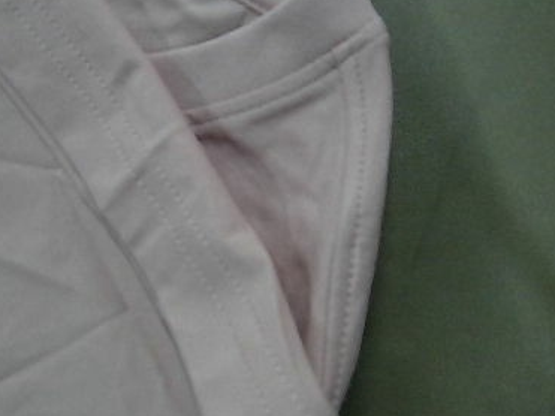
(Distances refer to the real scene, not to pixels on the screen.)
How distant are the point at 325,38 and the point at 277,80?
16 mm

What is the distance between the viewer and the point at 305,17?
0.579ft

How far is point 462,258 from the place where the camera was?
184 millimetres

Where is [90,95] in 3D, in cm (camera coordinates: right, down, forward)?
(-4.8, -2.9, 17.4)

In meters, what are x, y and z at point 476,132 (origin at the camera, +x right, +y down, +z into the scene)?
(0.051, -0.019, 0.182)

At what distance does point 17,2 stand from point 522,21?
0.130 metres

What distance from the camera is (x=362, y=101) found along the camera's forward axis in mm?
178

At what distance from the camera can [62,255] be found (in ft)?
0.589

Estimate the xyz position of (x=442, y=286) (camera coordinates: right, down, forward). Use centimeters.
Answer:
(4.2, 2.0, 18.4)

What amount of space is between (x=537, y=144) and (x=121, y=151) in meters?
0.106

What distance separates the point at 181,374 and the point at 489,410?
3.13 inches

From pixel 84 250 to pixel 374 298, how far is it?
7.7cm

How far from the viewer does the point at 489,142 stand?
18.2 cm

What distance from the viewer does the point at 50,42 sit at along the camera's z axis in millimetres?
174

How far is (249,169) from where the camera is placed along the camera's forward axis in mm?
180

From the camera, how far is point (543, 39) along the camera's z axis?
181 mm

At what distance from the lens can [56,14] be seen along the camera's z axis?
17.3 centimetres

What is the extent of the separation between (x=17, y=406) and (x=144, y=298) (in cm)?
4.6
